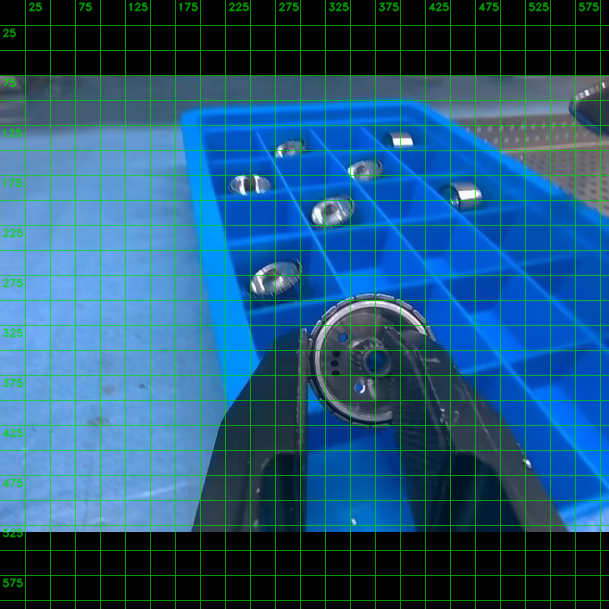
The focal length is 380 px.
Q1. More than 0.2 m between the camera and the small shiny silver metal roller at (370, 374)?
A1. No

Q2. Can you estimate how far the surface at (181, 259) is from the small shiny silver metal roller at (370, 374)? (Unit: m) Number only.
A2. 0.21

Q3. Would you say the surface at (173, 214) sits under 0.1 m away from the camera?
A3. No

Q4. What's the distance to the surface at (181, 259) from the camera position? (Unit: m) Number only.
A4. 0.27

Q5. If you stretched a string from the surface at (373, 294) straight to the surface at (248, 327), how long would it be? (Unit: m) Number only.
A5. 0.06

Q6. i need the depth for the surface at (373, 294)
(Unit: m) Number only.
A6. 0.10

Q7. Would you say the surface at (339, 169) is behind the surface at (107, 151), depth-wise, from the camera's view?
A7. No

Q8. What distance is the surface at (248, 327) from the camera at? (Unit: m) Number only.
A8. 0.15

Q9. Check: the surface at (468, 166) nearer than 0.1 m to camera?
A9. No

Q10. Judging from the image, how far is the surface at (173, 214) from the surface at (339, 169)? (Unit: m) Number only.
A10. 0.14

